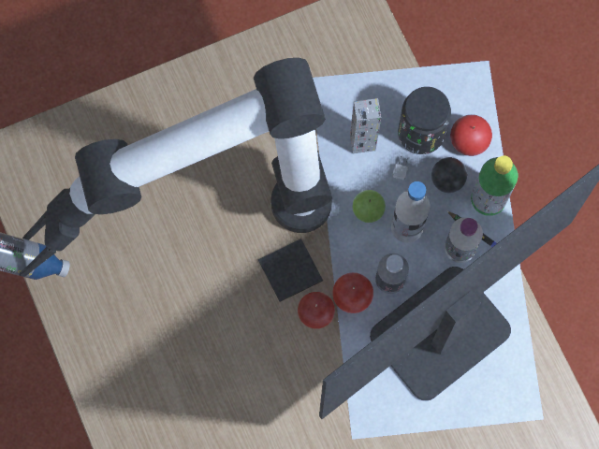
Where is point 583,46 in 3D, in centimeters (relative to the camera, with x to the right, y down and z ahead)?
(70.9, -44.5, 359.5)

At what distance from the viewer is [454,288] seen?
87.01 inches

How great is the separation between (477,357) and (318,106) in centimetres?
69.6

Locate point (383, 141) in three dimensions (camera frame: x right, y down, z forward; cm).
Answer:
(15.9, -15.7, 273.2)

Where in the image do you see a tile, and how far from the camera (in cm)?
(290, 269), 265.6 cm

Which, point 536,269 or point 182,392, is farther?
point 536,269

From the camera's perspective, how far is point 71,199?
7.623 ft

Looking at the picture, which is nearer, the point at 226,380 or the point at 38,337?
the point at 226,380

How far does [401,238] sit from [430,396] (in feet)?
0.968

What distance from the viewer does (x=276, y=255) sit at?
266.3 cm

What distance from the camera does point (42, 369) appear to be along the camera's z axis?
336.0 cm

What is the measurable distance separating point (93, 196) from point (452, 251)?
0.711 meters

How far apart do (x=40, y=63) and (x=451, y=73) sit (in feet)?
4.067

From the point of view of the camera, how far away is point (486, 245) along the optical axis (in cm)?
267.5

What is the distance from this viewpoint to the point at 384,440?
2.573m

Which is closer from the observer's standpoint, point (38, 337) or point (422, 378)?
point (422, 378)

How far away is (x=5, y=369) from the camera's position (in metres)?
3.360

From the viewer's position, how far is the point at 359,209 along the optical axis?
264.2cm
